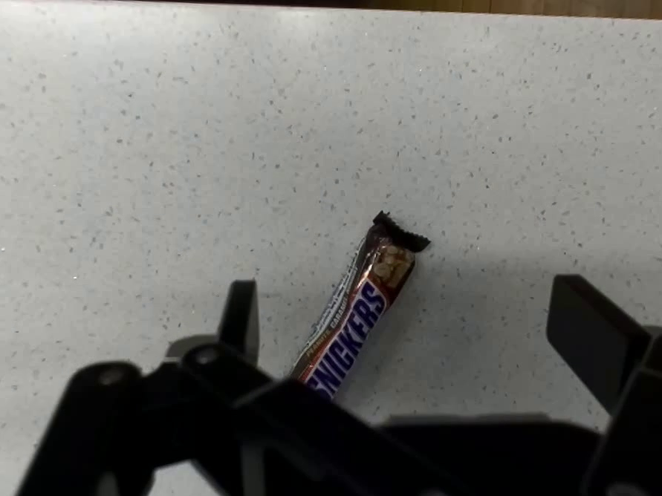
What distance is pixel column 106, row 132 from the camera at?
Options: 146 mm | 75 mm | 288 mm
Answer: 288 mm
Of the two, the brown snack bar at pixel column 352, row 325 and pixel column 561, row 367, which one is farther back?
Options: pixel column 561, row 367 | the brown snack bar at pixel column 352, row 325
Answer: pixel column 561, row 367
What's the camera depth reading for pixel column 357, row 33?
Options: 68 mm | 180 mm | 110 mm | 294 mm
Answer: 294 mm
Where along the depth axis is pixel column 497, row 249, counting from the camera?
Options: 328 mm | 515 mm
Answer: 328 mm
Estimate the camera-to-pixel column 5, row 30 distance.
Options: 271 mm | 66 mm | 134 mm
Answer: 271 mm
